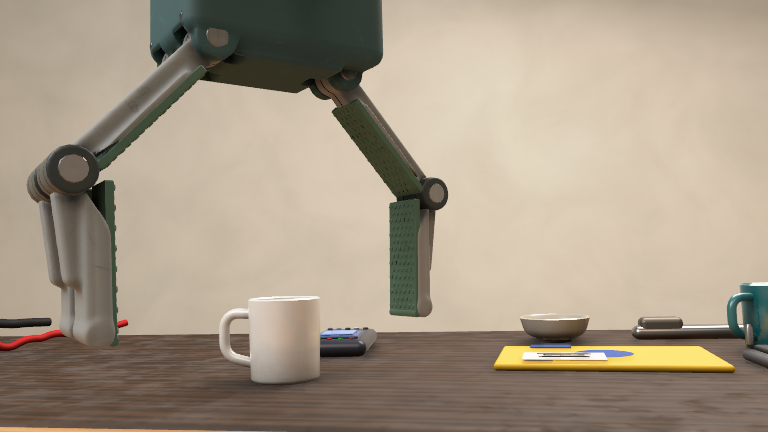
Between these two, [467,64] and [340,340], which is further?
[467,64]

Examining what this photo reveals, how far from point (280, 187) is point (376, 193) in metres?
0.39

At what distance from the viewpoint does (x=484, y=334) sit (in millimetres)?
1090

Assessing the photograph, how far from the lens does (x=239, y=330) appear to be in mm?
2597

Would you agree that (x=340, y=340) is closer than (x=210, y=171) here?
Yes

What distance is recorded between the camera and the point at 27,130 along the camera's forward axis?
2.83 metres

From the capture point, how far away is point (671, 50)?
2.38m

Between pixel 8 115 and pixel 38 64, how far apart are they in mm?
255

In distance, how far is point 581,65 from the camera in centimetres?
243.2

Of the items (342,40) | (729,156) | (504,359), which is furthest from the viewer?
(729,156)

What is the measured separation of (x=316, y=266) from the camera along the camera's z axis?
2559mm

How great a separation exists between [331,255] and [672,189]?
126.5 cm

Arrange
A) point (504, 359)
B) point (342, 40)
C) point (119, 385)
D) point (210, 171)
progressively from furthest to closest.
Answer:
point (210, 171) → point (504, 359) → point (119, 385) → point (342, 40)

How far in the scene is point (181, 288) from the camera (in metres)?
2.65

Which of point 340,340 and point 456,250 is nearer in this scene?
point 340,340

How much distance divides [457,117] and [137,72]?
1346 millimetres

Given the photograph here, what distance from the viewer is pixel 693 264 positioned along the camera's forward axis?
2.32 m

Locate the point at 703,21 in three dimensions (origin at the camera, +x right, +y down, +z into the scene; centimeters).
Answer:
(114.1, -69.5, 236.6)

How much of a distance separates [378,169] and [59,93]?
2824mm

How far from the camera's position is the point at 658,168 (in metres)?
2.36

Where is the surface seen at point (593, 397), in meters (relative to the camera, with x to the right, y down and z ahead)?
(0.179, 0.155, 0.565)

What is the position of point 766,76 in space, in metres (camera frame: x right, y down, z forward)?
(1.337, -0.488, 2.315)

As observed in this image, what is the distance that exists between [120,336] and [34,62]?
209.6 cm
